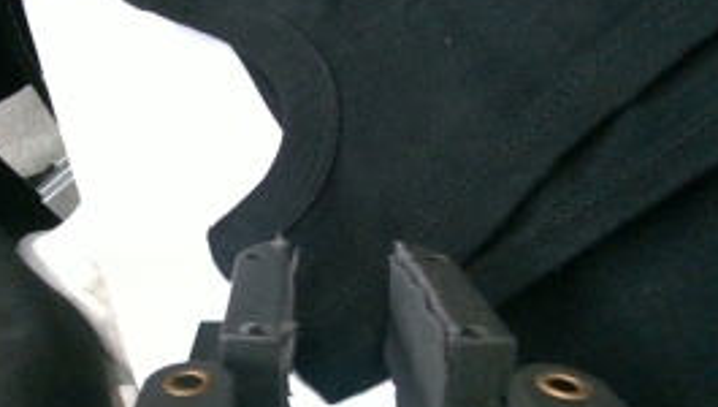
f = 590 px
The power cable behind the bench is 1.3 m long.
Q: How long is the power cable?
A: 1.3 m
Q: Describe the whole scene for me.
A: Dark fabric with seams and a curved, stitched edge fills most of the view, lying over a bright white surface. Two dark gripper jaws with worn, frayed-looking pads reach in from the bottom, with a brass-coloured ring beside each. Some dark and grey items are partly visible along the left edge.
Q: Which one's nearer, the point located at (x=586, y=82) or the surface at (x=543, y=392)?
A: the surface at (x=543, y=392)
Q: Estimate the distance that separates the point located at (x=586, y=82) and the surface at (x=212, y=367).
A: approximately 0.099 metres
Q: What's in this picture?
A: A close-up of a robot gripper's two dark jaws in front of a dark, stitched piece of fabric, with a bright white surface behind it.
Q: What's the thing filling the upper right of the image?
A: Dark stitched fabric
